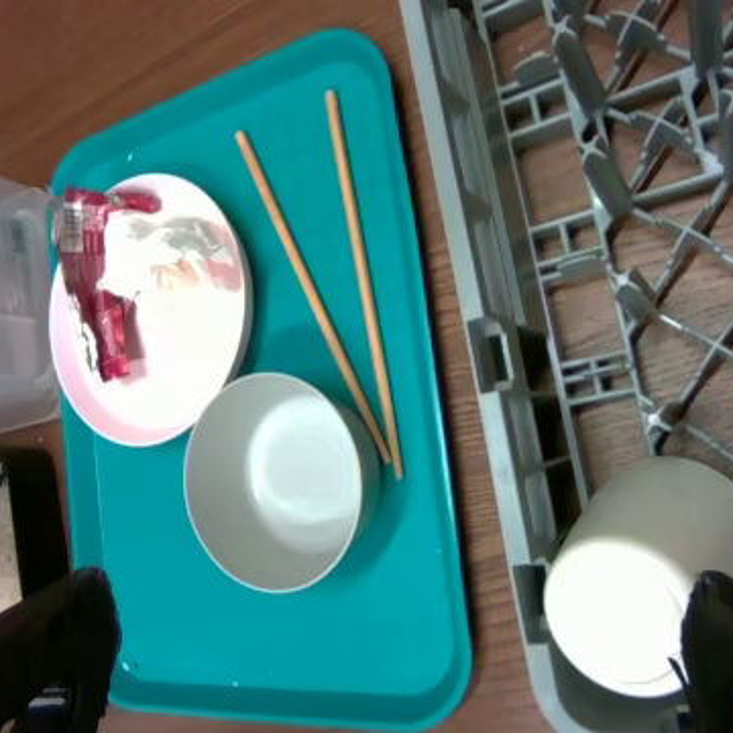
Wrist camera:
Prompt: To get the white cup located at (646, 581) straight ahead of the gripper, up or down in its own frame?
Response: Move down.

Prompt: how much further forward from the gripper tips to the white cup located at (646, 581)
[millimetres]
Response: About 94 mm.

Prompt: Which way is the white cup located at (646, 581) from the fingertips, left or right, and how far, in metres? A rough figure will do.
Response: About 0.08 m right, I think.

